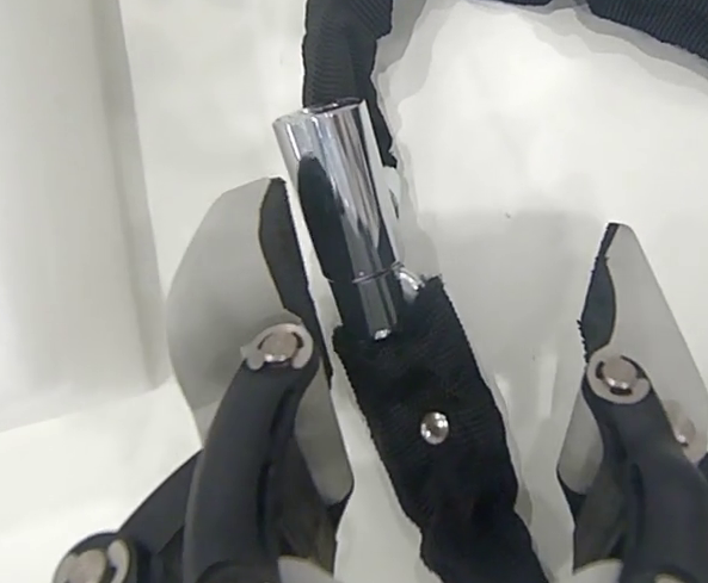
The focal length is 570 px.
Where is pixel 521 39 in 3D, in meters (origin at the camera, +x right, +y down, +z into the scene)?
(0.045, -0.069, 0.147)

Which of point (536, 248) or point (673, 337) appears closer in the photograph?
point (673, 337)

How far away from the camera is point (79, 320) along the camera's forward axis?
5.41 inches

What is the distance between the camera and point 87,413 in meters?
0.164

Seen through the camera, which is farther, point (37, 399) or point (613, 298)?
point (37, 399)

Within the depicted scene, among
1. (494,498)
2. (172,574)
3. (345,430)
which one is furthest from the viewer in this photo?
(345,430)

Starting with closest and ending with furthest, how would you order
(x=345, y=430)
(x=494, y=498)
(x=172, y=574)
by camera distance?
(x=172, y=574), (x=494, y=498), (x=345, y=430)

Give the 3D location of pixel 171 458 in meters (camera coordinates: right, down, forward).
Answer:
(-0.046, 0.042, 0.157)

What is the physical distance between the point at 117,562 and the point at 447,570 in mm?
71

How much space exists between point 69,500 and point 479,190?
0.132 metres

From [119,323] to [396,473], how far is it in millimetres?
78

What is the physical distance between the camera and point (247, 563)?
6.9 centimetres

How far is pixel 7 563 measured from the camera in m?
0.165

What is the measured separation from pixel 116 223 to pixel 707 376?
0.157 m

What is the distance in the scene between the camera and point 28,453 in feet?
0.546

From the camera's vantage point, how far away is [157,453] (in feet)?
0.520

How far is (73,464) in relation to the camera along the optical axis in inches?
6.43

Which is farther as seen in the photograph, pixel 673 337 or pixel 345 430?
pixel 345 430

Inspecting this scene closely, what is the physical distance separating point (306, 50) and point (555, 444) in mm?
114

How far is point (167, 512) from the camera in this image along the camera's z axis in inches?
3.35

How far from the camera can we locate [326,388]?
0.302 feet

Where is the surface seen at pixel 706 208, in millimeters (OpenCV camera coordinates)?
(89, -21, 132)
